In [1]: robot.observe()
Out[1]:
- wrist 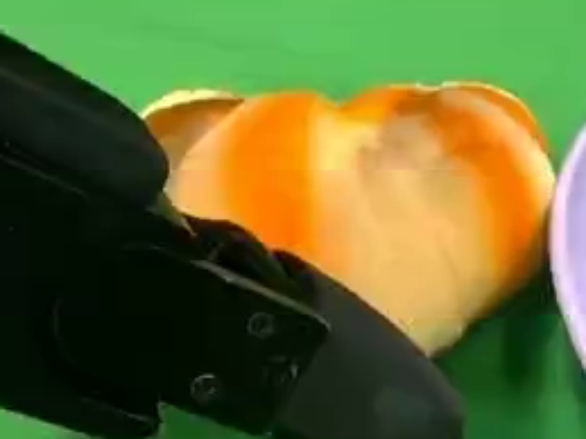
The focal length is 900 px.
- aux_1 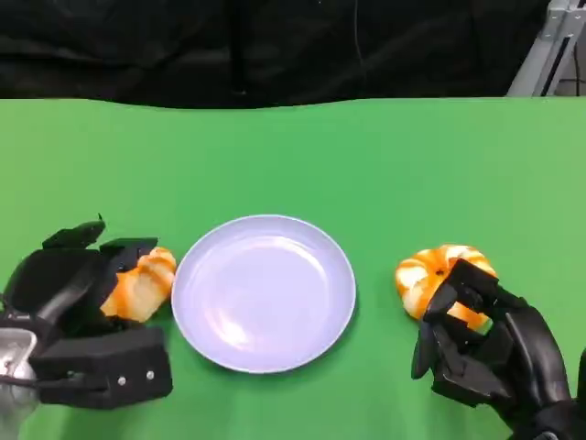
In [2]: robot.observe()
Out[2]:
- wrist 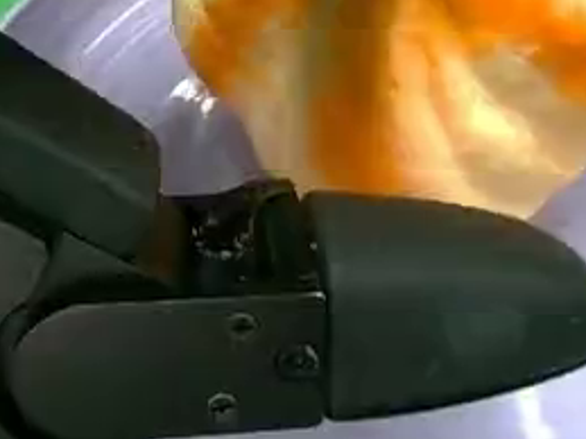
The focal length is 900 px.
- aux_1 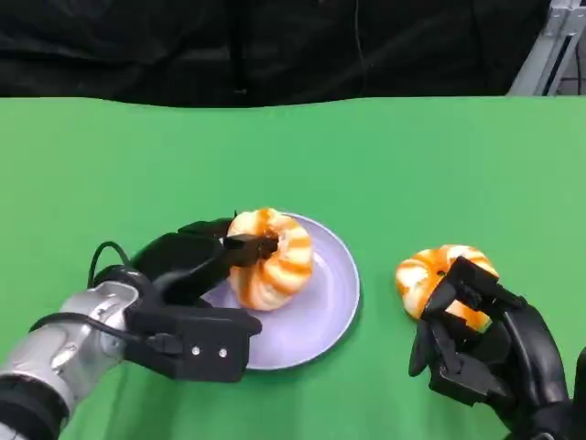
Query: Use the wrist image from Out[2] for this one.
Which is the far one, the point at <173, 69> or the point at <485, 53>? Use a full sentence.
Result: From the camera's viewpoint, the farther of the point at <173, 69> and the point at <485, 53> is the point at <173, 69>.
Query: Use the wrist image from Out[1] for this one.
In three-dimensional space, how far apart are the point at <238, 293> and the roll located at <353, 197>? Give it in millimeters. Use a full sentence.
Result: The vector from the point at <238, 293> to the roll located at <353, 197> has a length of 64 mm.
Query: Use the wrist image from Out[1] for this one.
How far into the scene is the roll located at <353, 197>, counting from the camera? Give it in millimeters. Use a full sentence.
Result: The roll located at <353, 197> lies at roughly 157 mm from the camera.
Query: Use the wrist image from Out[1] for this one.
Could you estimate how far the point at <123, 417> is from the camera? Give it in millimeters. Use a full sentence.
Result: The z-distance from the camera to the point at <123, 417> is 96 mm.
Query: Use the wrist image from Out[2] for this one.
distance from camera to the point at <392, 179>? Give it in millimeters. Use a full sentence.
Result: The z-distance from the camera to the point at <392, 179> is 144 mm.
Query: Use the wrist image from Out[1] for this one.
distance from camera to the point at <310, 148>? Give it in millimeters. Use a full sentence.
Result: Measured from the camera, the point at <310, 148> is 159 mm away.
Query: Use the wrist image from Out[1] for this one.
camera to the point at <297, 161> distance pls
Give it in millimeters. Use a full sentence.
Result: Along the camera's viewing axis, the point at <297, 161> is 157 mm out.
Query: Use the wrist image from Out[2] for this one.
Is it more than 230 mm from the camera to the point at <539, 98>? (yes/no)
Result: no
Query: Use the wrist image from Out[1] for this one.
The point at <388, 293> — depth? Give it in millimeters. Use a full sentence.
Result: Relative to the camera, the point at <388, 293> sits at a depth of 155 mm.
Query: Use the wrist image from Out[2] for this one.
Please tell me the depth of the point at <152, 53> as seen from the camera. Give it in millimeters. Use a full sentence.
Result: The distance between the lens and the point at <152, 53> is 224 mm.
